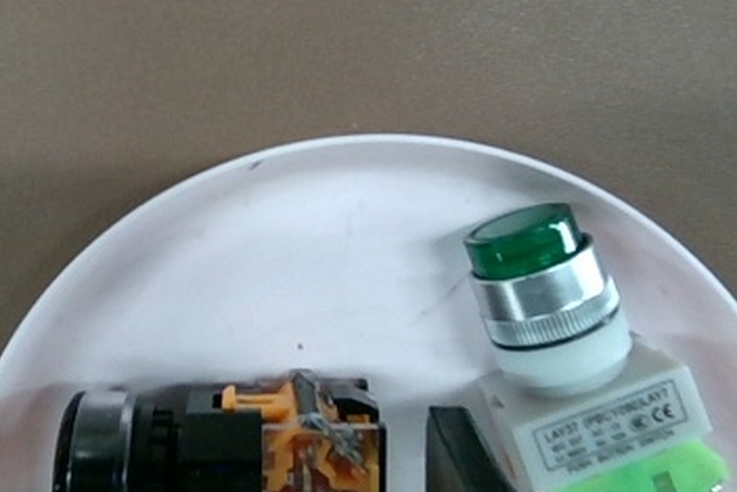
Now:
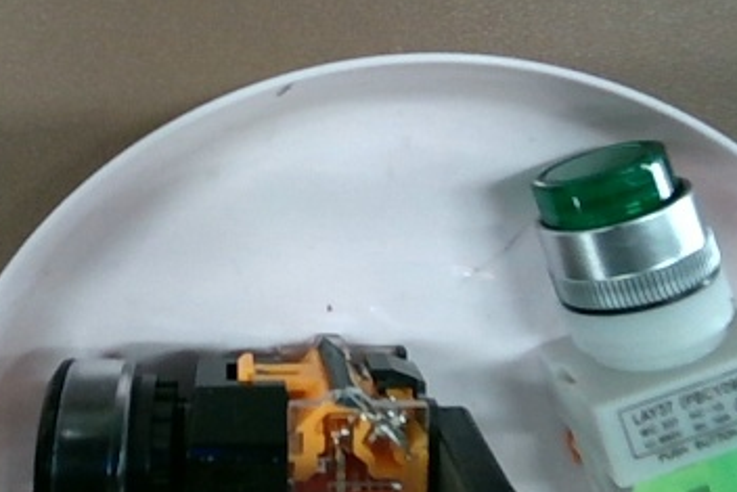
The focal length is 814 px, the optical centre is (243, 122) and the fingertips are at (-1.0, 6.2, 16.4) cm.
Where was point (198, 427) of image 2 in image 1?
[188, 447]
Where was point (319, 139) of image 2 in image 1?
[288, 204]
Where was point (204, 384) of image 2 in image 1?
[193, 411]
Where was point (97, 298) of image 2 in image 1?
[105, 340]
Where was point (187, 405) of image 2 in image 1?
[180, 429]
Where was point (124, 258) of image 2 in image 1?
[127, 306]
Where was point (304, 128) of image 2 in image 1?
[275, 195]
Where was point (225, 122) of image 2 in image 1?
[207, 192]
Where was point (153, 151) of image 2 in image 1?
[148, 217]
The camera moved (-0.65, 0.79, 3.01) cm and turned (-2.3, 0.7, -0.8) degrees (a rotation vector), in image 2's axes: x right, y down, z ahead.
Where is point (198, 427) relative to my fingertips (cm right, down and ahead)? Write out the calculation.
Same point in image 1: (188, 447)
Lens distortion: small
Without the rotation = (188, 447) rotated by (2.3, -0.7, 0.8) degrees = (175, 409)
Disparity in x = 175 − 198 = -23 px
Pixels from centre = 175 − 243 = -68 px
Depth = (focal length × move right − pixels from centre × move ahead) ÷ disparity = (814 × (-0.65) − (-68) × 3.01) ÷ (-23) = (-529.1 − (-204.68)) ÷ (-23) = -324.42 ÷ (-23) = 14.1 cm
Right of the camera = (x − centre x) × depth ÷ focal length = (198 − 243) × 14.1 ÷ 814 = -0.8 cm
Down from the camera = (y − centre y) × depth ÷ focal length = (427 − 122) × 14.1 ÷ 814 = 5.3 cm
Offset = (right, down, depth) − fingertips = (-0.8, 5.3, 14.1) − (-1.0, 6.2, 16.4) = (0.2, -0.9, -2.3) cm
Between the fingers? maybe
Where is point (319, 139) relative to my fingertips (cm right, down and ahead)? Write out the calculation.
Same point in image 1: (288, 204)
Lens distortion: small
Without the rotation = (288, 204) rotated by (2.3, -0.7, 0.8) degrees = (277, 172)
Disparity in x = 277 − 319 = -42 px
Pixels from centre = 277 − 243 = 34 px
Depth = (focal length × move right − pixels from centre × move ahead) ÷ disparity = (814 × (-0.65) − 34 × 3.01) ÷ (-42) = (-529.1 − 102.34) ÷ (-42) = -631.44 ÷ (-42) = 15.0 cm
Right of the camera = (x − centre x) × depth ÷ focal length = (319 − 243) × 15.0 ÷ 814 = 1.4 cm
Down from the camera = (y − centre y) × depth ÷ focal length = (139 − 122) × 15.0 ÷ 814 = 0.3 cm
Offset = (right, down, depth) − fingertips = (1.4, 0.3, 15.0) − (-1.0, 6.2, 16.4) = (2.4, -5.9, -1.4) cm
Between the fingers? no
